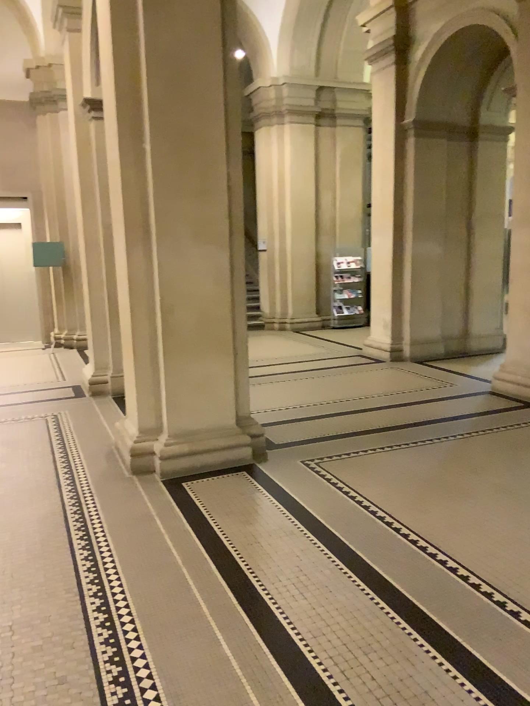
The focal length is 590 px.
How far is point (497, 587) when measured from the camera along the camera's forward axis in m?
2.76

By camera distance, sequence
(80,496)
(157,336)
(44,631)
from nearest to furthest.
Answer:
1. (44,631)
2. (80,496)
3. (157,336)

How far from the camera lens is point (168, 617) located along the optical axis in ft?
8.51

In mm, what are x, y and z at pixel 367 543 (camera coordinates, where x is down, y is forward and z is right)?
(1078, 3191, 562)

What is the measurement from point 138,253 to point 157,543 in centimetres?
198

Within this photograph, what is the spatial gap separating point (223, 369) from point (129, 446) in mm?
941

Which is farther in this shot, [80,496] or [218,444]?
[218,444]

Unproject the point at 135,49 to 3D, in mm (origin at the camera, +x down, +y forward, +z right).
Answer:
(-1954, 3875, -849)

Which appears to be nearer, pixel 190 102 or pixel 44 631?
pixel 44 631

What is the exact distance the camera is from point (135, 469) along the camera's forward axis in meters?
4.39

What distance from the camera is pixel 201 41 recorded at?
3.97 meters

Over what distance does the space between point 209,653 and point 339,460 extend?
2.25 meters

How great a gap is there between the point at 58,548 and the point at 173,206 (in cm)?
232

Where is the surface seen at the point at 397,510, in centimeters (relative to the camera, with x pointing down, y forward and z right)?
(100, 357, 81)

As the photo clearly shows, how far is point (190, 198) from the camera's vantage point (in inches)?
163

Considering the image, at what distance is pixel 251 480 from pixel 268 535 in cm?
85

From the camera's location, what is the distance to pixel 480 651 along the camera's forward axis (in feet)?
7.65

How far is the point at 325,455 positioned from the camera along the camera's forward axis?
456 cm

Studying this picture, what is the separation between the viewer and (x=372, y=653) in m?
2.34

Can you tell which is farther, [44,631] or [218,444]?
[218,444]

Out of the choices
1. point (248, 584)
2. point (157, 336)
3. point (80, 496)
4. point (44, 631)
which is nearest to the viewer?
point (44, 631)

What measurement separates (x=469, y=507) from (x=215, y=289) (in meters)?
2.25

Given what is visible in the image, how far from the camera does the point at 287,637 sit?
244 cm
